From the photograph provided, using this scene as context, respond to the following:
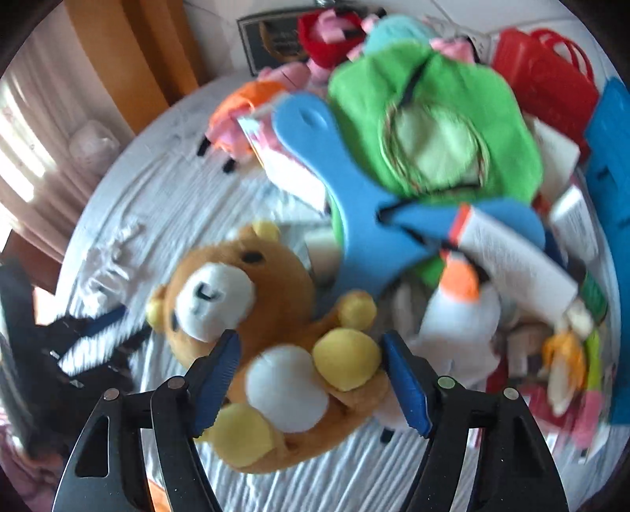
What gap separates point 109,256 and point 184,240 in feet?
0.455

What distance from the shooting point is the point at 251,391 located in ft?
0.366

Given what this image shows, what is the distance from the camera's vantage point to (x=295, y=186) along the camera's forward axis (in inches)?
9.47

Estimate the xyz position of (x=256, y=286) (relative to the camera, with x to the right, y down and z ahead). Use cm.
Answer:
(-3.2, 1.1, 14.4)

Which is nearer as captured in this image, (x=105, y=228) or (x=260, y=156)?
(x=260, y=156)

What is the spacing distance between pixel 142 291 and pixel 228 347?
0.729ft

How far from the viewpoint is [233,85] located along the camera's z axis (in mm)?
454

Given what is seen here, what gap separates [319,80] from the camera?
327 millimetres

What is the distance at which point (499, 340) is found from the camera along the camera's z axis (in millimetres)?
165

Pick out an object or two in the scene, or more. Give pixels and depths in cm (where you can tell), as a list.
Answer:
- blue paddle (354, 189): 17.2 cm
- red case (543, 83)

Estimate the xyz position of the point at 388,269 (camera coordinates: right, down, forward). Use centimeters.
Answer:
(5.3, 0.0, 16.1)

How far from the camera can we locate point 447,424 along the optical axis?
5.3cm

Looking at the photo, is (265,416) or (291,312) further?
(291,312)

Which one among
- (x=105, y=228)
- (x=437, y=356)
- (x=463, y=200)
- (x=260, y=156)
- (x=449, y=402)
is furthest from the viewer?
(x=105, y=228)

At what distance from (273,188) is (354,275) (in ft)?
0.551

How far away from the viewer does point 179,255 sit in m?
0.258

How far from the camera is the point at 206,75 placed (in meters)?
0.525

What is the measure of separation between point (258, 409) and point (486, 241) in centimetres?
15.9
